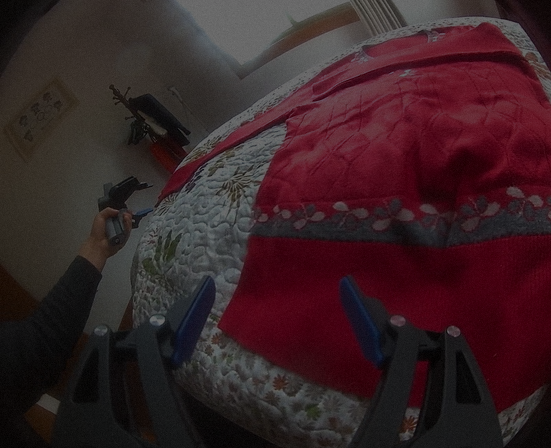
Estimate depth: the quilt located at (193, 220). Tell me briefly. About 28.5 cm from the camera.
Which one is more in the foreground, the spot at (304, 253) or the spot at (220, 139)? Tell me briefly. I'd say the spot at (304, 253).
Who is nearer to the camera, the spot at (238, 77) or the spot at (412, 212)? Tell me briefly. The spot at (412, 212) sits closer.
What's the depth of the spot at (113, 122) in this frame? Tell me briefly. Maybe 136.2 cm.
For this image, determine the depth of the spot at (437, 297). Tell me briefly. That's 9.0 cm.
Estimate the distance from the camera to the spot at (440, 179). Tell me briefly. I'd estimate 10.8 cm.
